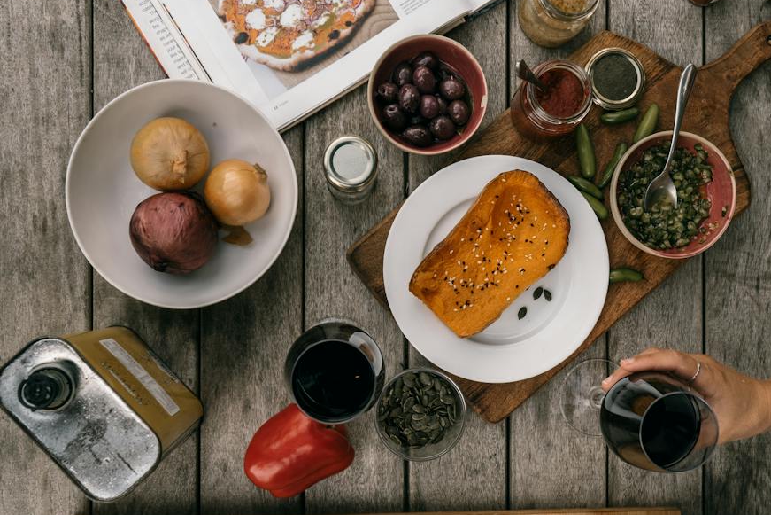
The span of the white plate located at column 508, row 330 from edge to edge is 0.19 m.
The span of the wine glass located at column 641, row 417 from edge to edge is 0.07 m.
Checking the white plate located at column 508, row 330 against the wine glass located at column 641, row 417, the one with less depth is the wine glass.
